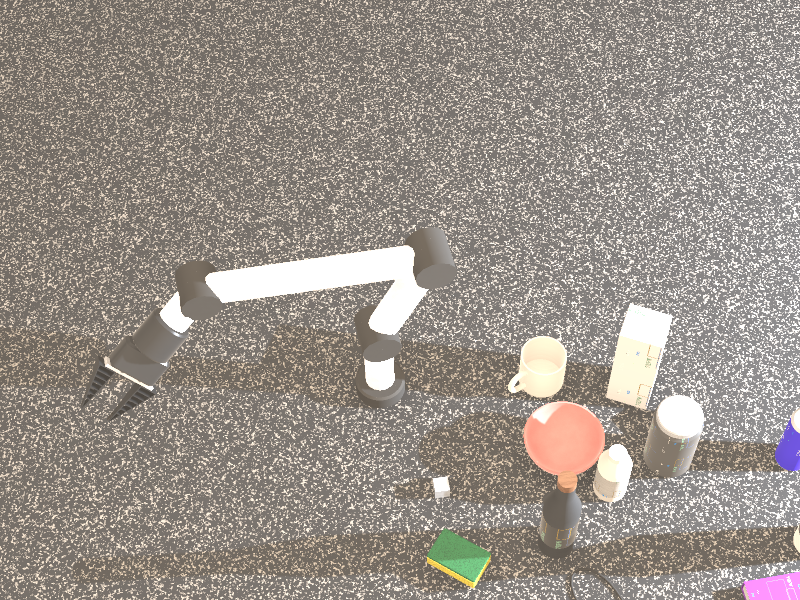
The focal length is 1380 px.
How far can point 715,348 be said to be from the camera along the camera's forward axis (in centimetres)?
248.0

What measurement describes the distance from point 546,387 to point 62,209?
3.319 ft

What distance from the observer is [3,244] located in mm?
2637

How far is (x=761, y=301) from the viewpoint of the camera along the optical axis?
99.79 inches

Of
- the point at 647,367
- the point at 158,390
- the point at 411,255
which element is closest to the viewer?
the point at 411,255

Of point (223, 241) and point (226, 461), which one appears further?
point (223, 241)

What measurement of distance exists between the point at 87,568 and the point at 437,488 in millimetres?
593

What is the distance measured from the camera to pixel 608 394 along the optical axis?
2.42 meters

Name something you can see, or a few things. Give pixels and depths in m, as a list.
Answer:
- bottle (560,517): 2.138 m
- mug (540,367): 2.459 m

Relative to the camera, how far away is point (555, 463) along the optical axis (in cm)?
235.2

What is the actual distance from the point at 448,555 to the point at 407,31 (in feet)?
3.98

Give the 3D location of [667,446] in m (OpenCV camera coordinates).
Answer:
(0.437, 0.240, 2.248)

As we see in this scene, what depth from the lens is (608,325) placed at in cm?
251.1

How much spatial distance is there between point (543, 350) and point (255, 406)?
0.52m

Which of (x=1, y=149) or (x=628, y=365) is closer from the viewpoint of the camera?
(x=628, y=365)

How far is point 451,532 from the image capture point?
225.7 centimetres

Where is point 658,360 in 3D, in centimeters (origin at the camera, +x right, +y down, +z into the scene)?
(42.7, 10.0, 227.4)

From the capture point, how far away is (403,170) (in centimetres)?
272.2
